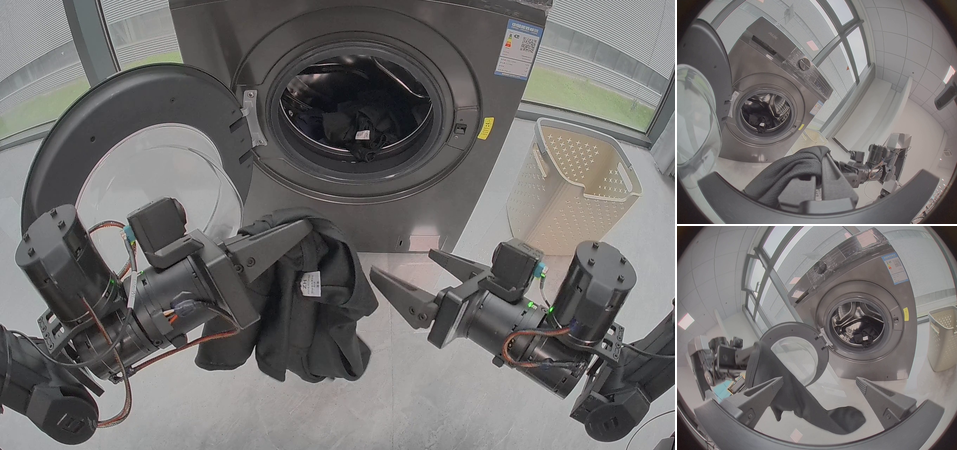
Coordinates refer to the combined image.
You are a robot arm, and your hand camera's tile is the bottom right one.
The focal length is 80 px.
Operator: For the surface at (796, 285) and the surface at (831, 398), whose distance to the camera is larger?
Robot: the surface at (831, 398)
Operator: Measure the surface at (796, 285) to the surface at (780, 327), straight line.
Robot: 251 mm
Operator: Could you estimate how far the surface at (781, 352) is from the camera?
Robot: 399 mm
Operator: Please identify which of the surface at (780, 327) and the surface at (829, 405) is nearest the camera.
Robot: the surface at (780, 327)
Operator: Please report the distance between the lens and the surface at (755, 330).
Robot: 3079 mm
Operator: the depth at the surface at (875, 320)?
Robot: 518 mm
Operator: Distance, the surface at (755, 330) to the surface at (781, 352)?
Robot: 3793 mm
